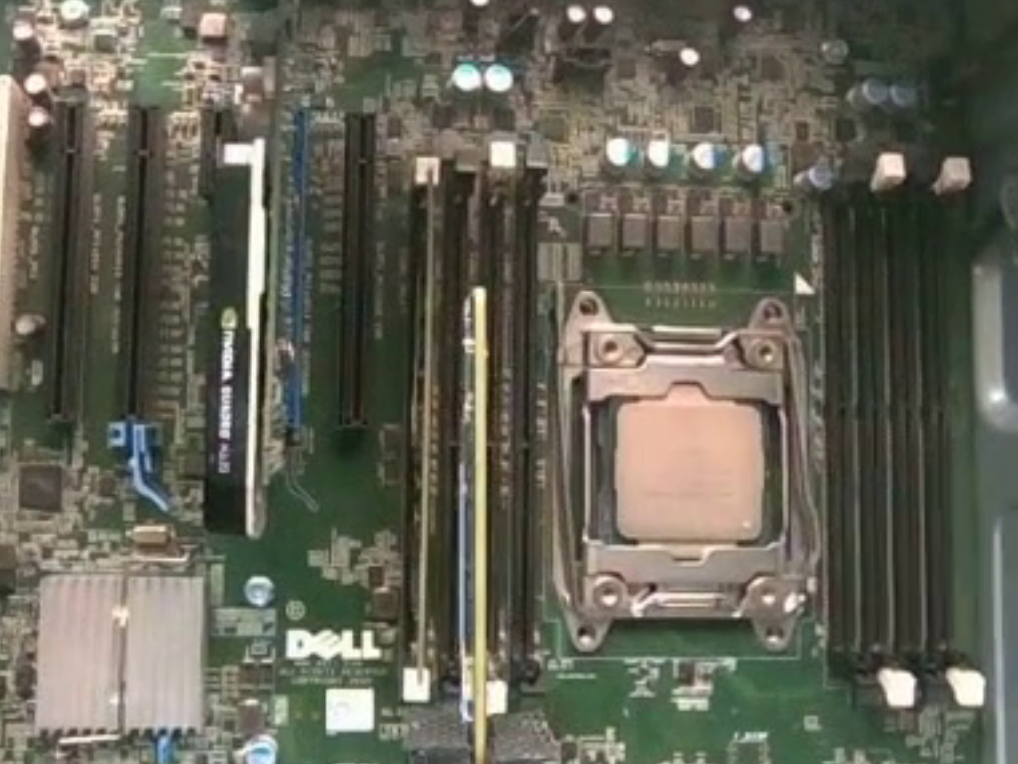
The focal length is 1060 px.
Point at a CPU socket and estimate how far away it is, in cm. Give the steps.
Position in the image: (682, 420)
Edge pixels: (683, 328), (687, 619)
Apparent span = √((687 - 683)² + (619 - 328)²) = 291 px
Actual span ≈ 8.4 cm
Distance = focal length × actual span / apparent span = 1060 × 8.4 / 291 = 30.6 cm
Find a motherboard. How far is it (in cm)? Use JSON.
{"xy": [396, 359], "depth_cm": 30.6}
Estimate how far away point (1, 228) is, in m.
0.28
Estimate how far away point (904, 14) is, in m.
0.33
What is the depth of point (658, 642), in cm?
30.5
